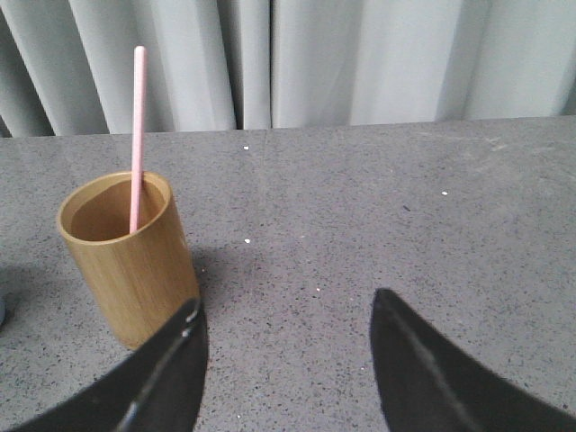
The distance between the lens and point (44,13) is 578 millimetres.
Between point (414,399) and point (118,159), the one more in the foreground is point (414,399).
Looking at point (353,40) and point (337,232), the one further back is point (353,40).
The camera sees point (382,69) at a depth of 626 millimetres.
